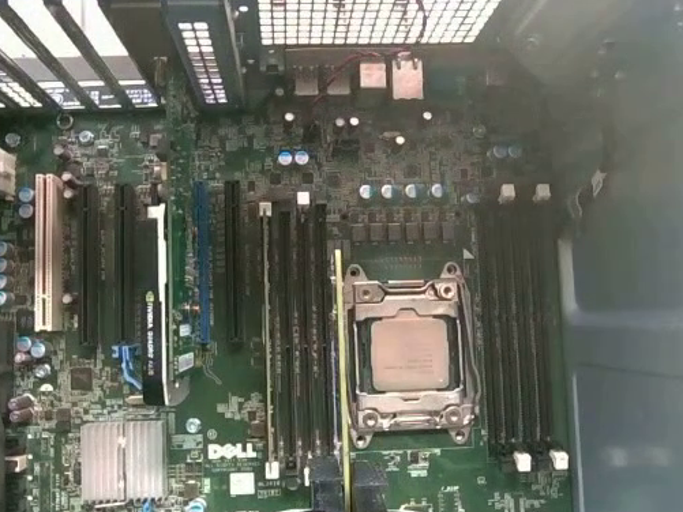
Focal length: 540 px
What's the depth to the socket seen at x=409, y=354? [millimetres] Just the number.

300

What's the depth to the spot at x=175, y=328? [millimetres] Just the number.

231

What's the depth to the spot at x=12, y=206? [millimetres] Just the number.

294

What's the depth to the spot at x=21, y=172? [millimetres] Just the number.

298

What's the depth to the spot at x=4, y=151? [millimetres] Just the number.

287

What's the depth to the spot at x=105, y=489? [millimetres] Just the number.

273

